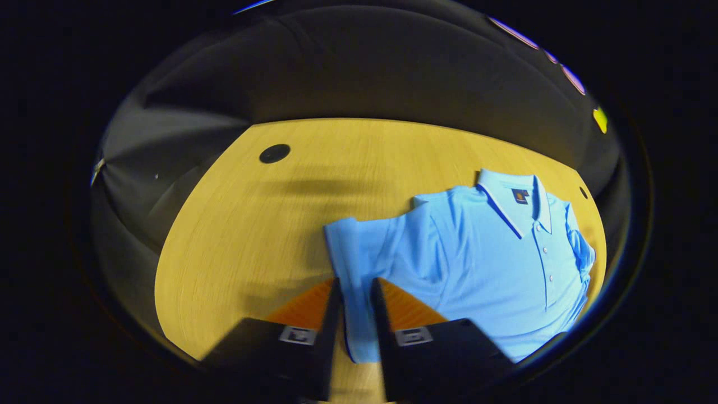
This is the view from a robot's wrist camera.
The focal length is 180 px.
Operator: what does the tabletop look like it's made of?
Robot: light wood
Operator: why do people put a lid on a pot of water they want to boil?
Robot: it traps the heat so the water boils faster.
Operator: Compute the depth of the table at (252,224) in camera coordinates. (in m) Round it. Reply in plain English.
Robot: 0.18 m, roughly.
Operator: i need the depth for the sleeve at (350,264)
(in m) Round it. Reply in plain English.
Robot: Somewhere near 0.15 m.
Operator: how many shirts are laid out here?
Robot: just one
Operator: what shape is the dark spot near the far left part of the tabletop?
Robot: it's a round, slightly oval spot.
